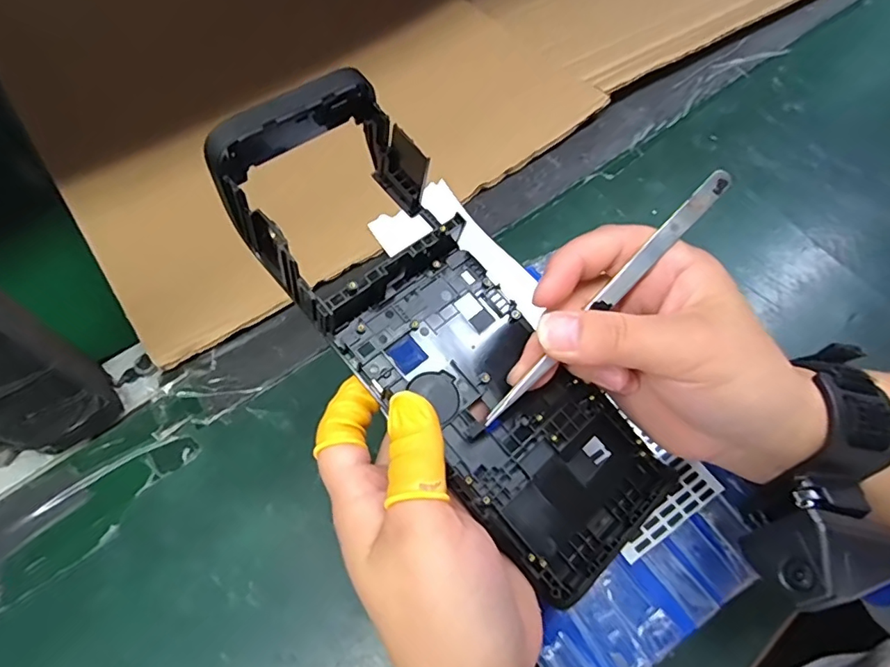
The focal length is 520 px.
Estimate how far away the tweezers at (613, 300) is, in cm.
20.3
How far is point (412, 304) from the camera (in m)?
0.197
